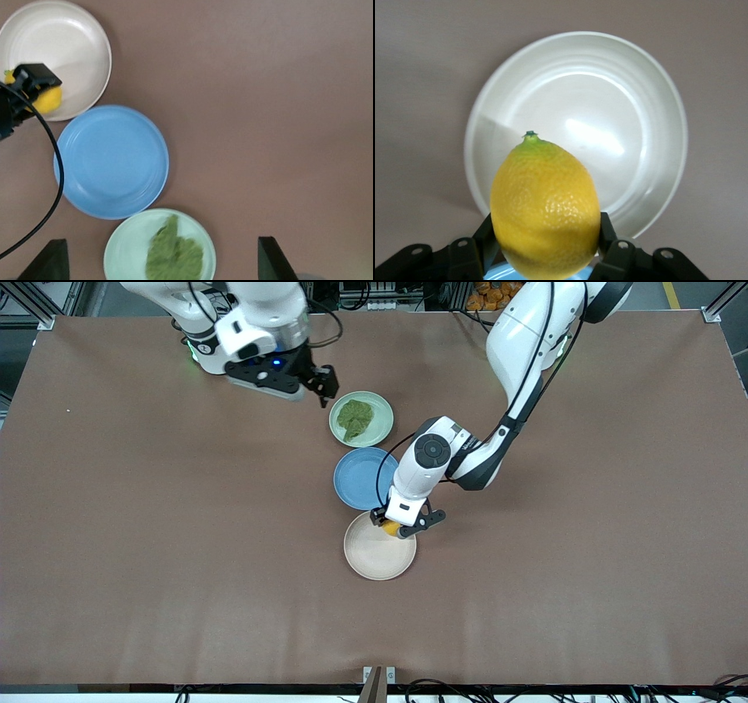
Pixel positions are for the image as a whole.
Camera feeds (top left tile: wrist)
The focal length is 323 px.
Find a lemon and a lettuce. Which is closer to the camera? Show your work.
Lemon: at (47, 98), depth ≈ 47.0 cm
Lettuce: at (173, 262), depth ≈ 56.7 cm
Depths: 47.0 < 56.7
Closer: lemon
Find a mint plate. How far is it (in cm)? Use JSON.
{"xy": [121, 277], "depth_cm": 57.1}
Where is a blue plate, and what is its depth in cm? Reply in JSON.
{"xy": [111, 162], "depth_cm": 57.1}
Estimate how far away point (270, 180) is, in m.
0.585
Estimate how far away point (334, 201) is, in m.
0.590
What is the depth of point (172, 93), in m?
0.569
